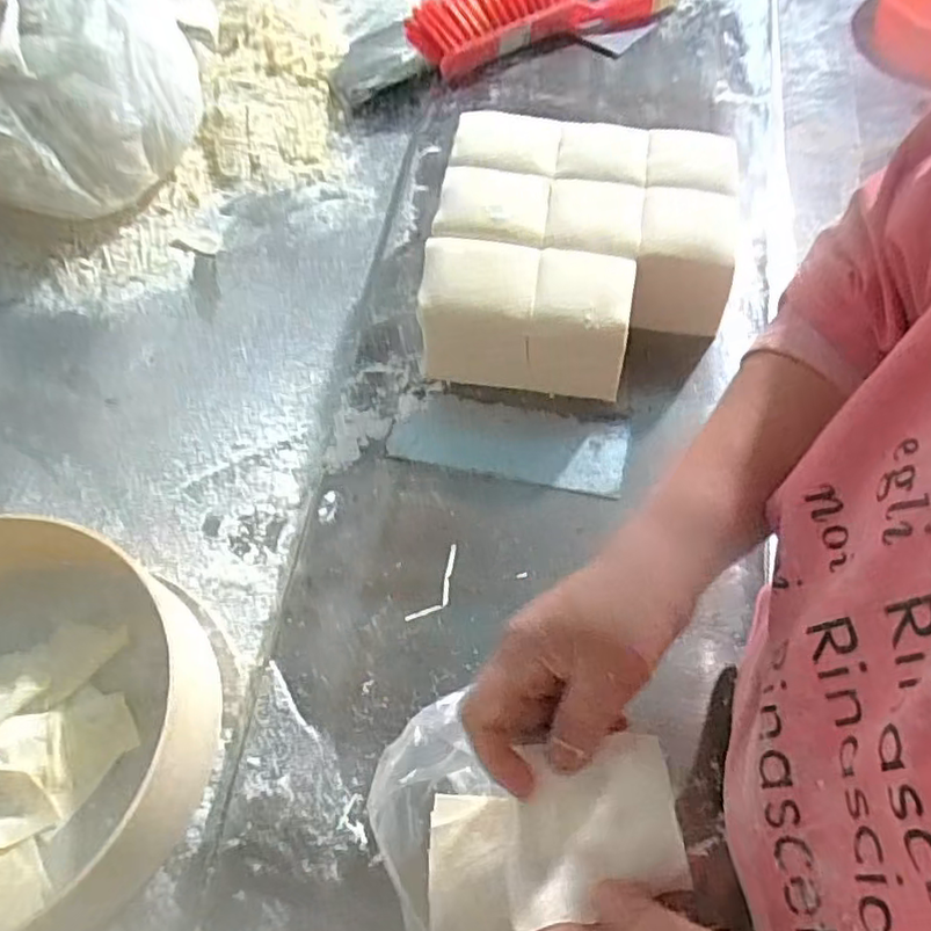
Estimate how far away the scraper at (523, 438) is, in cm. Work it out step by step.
Edge pixels: (393, 422), (628, 460)
Real size ≈ 19.9 cm
Apparent size = sqrt((628 - 393)^2 + (460 - 422)^2) = 238 px
Focal length ≈ 730 px
Depth = focal length * real size / apparent size = 730 * 19.9 / 238 = 61.0 cm
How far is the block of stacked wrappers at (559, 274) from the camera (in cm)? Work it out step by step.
Edge pixels: (423, 258), (737, 256)
Real size ≈ 27.2 cm
Apparent size = sqrt((737 - 423)^2 + (258 - 256)^2) = 314 px
Depth = focal length * real size / apparent size = 730 * 27.2 / 314 = 63.2 cm
